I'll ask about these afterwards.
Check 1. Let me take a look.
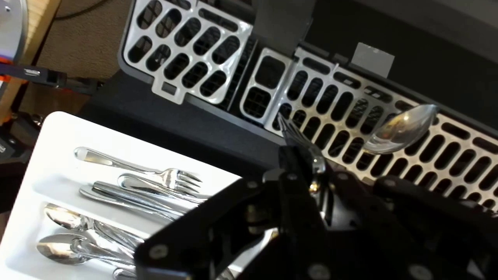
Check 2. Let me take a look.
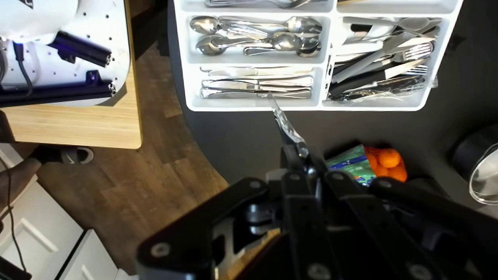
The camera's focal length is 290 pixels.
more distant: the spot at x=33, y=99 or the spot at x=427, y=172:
the spot at x=427, y=172
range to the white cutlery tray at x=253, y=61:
22 inches
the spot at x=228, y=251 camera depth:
4 inches
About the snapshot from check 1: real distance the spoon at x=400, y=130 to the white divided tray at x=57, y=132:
14 inches
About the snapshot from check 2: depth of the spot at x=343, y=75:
23 inches
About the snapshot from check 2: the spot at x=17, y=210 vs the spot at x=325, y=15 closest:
the spot at x=325, y=15
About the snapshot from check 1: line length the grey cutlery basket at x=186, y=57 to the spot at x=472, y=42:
7 inches
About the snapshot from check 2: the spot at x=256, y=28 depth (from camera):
21 inches
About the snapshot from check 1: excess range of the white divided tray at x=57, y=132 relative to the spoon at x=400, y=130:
6 inches
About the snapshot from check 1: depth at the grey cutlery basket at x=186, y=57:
9 inches
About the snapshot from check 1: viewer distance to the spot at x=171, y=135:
14 inches
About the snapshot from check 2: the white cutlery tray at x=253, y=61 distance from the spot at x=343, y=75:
7 inches
